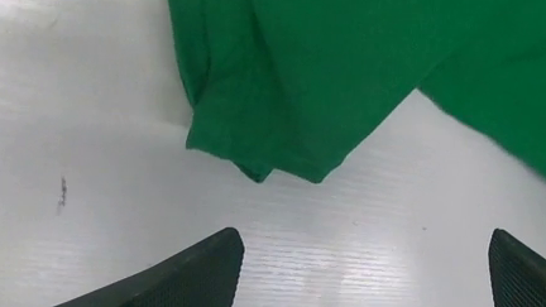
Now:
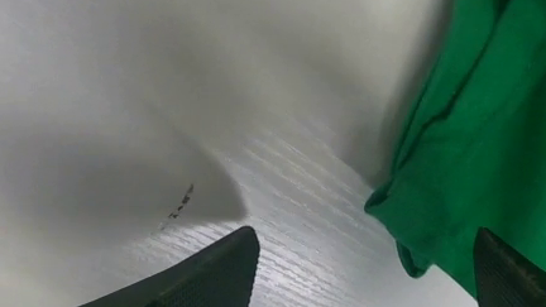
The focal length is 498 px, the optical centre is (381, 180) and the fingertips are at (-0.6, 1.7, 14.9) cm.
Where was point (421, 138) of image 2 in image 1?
[207, 82]
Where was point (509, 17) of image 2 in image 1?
out of view
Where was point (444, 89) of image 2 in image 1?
[196, 44]
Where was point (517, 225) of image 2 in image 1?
[292, 112]
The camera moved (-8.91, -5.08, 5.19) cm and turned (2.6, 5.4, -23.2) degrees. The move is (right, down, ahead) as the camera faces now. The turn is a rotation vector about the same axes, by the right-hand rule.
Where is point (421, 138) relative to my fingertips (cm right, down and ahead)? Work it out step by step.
Same point in image 1: (207, 82)
Lens distortion: small
Corrected for the turn = (207, 82) rotated by (-2.6, -5.4, 23.2) degrees = (206, 31)
Parallax in x = 206 - 421 = -215 px
Pixels from centre = 206 - 381 = -175 px
Depth = (focal length · move right - pixels from centre · move ahead) / parallax = (498 · (-8.91) - (-175) · 5.19) / (-215) = (-4437.18 - (-908.25)) / (-215) = -3528.93 / (-215) = 16.4 cm
Right of the camera = (x - centre x) · depth / focal length = (421 - 381) · 16.4 / 498 = 1.3 cm
Down from the camera = (y - centre y) · depth / focal length = (138 - 180) · 16.4 / 498 = -1.4 cm
From the fingertips = (right, down, depth) - fingertips = (1.3, -1.4, 16.4) - (-0.6, 1.7, 14.9) = (1.9, -3.1, 1.5) cm
If I closed now, would that point be between the fingertips? no
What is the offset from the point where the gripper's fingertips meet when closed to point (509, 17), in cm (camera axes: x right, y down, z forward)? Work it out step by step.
Same point in image 1: out of view, so can't triangulate
Estimated depth ≈ 14.6 cm
Right of the camera = (x - centre x) · depth / focal length = (509 - 381) · 14.6 / 498 = 3.8 cm
Down from the camera = (y - centre y) · depth / focal length = (17 - 180) · 14.6 / 498 = -4.8 cm
From the fingertips = (right, down, depth) - fingertips = (3.8, -4.8, 14.6) - (-0.6, 1.7, 14.9) = (4.4, -6.5, -0.3) cm
If I closed now, would that point be between the fingertips? no
